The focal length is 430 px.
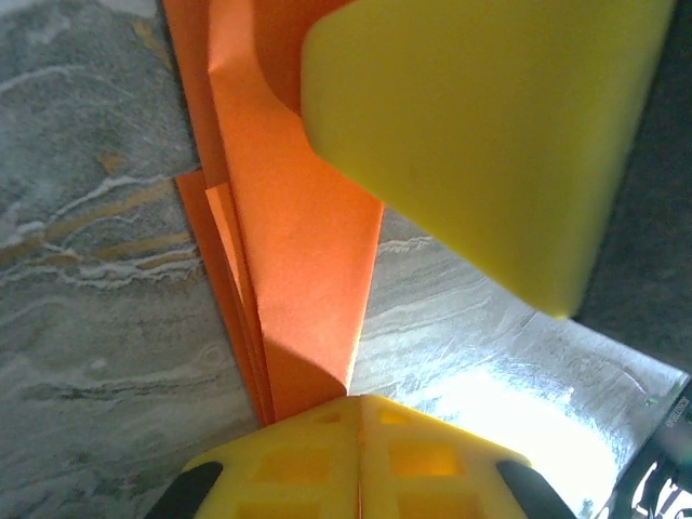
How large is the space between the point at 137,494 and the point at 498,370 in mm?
108

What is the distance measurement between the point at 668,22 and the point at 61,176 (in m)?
0.06

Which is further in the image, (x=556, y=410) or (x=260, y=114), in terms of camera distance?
(x=556, y=410)

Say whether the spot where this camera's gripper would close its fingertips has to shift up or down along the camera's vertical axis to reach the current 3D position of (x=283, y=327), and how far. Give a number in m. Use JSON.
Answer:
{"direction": "up", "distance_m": 0.023}

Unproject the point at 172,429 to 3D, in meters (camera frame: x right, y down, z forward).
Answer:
(-0.030, 0.028, 0.070)

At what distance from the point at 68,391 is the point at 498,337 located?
0.11 m

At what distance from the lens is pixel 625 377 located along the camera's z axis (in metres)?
0.24

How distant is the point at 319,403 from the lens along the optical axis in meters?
0.09

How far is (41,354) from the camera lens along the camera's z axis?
0.06m

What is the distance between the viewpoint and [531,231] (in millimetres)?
36

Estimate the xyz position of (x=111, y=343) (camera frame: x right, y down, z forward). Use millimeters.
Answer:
(-35, 12, 61)

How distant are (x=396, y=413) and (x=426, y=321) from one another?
0.106 ft

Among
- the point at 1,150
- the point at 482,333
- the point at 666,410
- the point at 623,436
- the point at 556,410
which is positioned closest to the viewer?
the point at 1,150

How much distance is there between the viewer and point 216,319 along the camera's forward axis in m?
0.07

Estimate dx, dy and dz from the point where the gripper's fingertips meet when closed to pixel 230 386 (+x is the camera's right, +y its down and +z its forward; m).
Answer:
(-0.023, -0.013, -0.018)

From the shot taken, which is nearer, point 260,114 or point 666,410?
point 260,114

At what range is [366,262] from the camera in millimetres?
83

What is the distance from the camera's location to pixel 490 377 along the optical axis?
136 mm

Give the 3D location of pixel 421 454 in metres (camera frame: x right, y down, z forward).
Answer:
(0.012, 0.032, 0.070)

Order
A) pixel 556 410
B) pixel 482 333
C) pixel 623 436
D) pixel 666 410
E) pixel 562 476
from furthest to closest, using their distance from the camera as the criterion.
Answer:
pixel 666 410, pixel 623 436, pixel 562 476, pixel 556 410, pixel 482 333

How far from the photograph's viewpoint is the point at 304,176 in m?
0.07

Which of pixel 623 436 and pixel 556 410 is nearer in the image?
pixel 556 410

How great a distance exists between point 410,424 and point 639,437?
321 millimetres

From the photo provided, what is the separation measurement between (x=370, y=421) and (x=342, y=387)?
1.4 centimetres

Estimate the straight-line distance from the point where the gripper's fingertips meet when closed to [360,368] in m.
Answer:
0.01

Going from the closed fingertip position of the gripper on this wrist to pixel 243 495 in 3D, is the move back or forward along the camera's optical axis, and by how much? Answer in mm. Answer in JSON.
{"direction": "back", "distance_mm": 37}

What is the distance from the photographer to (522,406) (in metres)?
0.16
